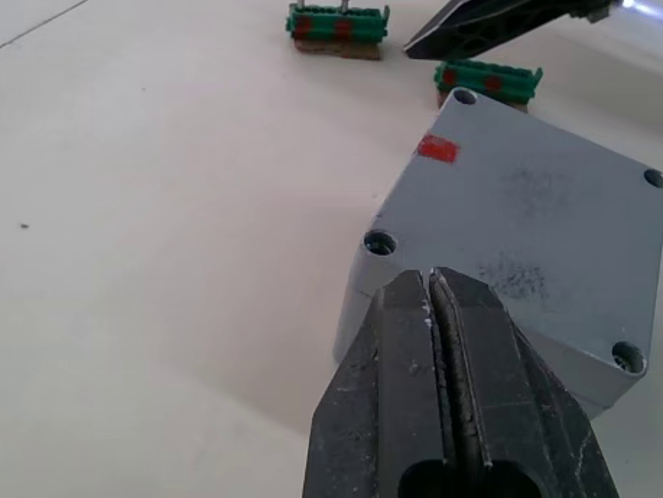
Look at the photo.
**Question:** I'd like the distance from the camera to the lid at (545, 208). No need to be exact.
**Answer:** Depth: 0.15 meters.

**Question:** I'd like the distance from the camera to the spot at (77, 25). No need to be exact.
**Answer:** Depth: 0.24 meters.

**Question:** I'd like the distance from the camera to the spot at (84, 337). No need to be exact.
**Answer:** Depth: 0.16 meters.

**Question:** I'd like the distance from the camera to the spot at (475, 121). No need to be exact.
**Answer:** Depth: 0.16 meters.

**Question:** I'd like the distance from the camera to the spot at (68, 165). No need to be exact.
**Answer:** Depth: 0.20 meters.

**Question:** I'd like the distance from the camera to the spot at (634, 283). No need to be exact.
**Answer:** Depth: 0.13 meters.

